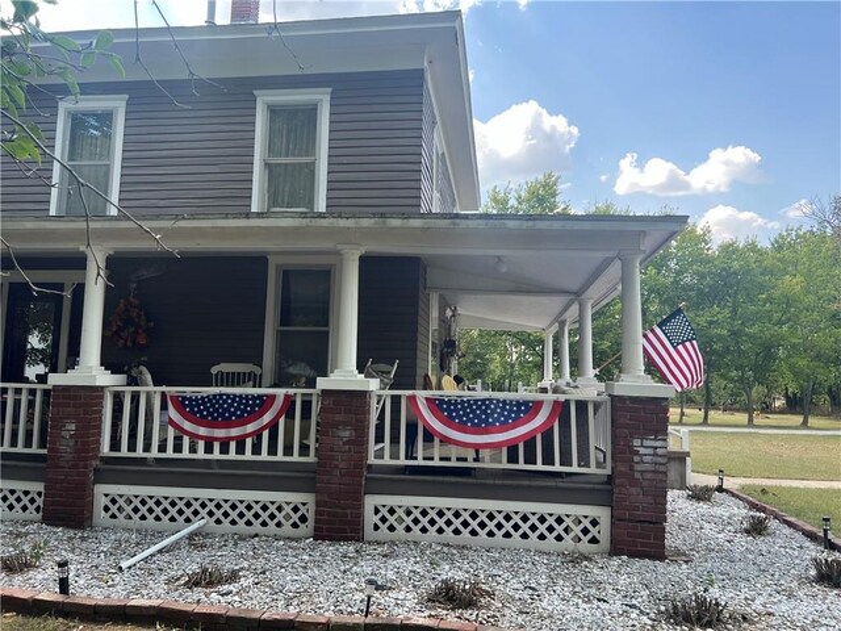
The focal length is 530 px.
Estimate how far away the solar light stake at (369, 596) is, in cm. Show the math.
Opposite edges: (370, 578), (368, 616)
Physical span ≈ 28.1 cm
Span in pixels = √((370 - 368)² + (616 - 578)²) = 38 px
Depth = focal length × physical span / span in pixels = 530 × 28.1 / 38 = 391.9 cm
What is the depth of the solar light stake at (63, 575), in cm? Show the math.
Opposite edges: (62, 559), (64, 595)
Physical span ≈ 24.8 cm
Span in pixels = √((64 - 62)² + (595 - 559)²) = 36 px
Depth = focal length × physical span / span in pixels = 530 × 24.8 / 36 = 365.1 cm
